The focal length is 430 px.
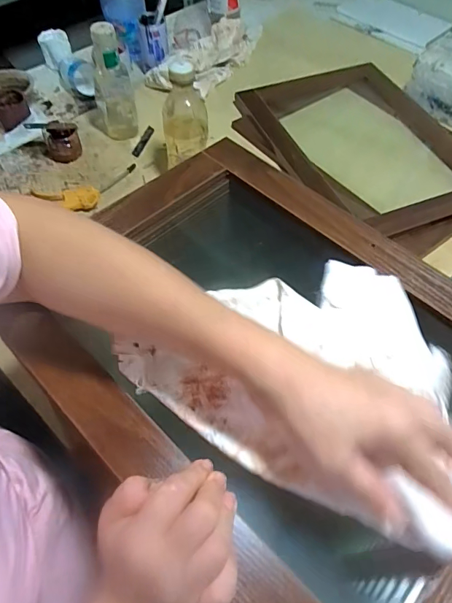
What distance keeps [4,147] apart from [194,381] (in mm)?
765

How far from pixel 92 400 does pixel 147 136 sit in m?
0.691

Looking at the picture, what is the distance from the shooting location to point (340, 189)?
2.737ft

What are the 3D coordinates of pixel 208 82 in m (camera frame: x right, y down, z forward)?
(-0.040, -0.489, 0.961)

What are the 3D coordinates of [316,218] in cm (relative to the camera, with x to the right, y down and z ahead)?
(9.9, -9.1, 47.3)

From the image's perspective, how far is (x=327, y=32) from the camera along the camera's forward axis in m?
1.021

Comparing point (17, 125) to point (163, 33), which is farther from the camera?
point (163, 33)

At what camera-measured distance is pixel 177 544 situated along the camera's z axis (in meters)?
0.270

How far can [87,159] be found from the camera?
0.857 m

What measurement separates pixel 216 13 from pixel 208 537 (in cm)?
115.7

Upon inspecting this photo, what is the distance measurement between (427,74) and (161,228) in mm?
730

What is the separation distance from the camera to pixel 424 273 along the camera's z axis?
1.400 feet

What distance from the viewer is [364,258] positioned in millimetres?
441

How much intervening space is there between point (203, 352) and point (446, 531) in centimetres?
19.1

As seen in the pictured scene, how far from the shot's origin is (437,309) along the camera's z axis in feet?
1.329

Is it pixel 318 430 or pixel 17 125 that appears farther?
pixel 17 125

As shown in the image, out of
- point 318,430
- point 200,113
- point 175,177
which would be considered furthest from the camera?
point 200,113

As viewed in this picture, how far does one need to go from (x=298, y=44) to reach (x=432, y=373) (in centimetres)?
94.9

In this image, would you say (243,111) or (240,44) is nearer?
(243,111)

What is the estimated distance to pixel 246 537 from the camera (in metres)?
0.291

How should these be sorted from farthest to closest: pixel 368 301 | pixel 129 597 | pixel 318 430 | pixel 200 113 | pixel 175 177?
pixel 200 113, pixel 175 177, pixel 368 301, pixel 129 597, pixel 318 430

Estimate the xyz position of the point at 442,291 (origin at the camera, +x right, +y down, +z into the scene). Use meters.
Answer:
(0.210, -0.010, 0.415)

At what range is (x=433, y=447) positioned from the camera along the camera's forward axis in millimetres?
290
